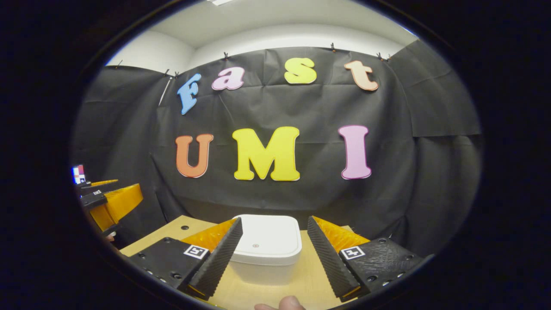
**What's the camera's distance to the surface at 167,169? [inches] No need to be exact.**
30

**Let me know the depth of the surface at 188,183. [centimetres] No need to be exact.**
76

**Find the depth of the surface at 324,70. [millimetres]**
604

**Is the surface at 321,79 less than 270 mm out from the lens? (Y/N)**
N

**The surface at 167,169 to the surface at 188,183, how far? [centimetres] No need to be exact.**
22

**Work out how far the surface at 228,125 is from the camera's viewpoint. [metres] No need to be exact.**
0.71

